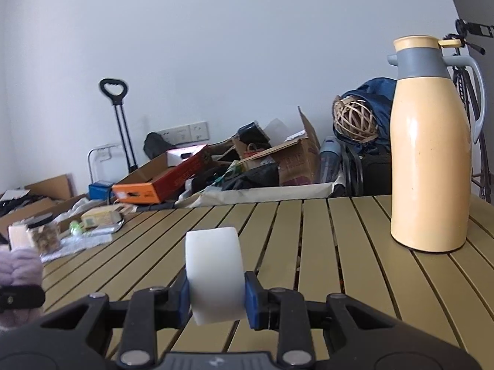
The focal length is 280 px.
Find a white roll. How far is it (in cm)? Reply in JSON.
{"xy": [213, 253], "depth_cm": 13.3}
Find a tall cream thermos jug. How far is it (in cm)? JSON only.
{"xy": [429, 127], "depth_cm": 27.1}
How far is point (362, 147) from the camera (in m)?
0.923
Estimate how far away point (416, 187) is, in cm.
31.2
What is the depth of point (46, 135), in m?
1.553
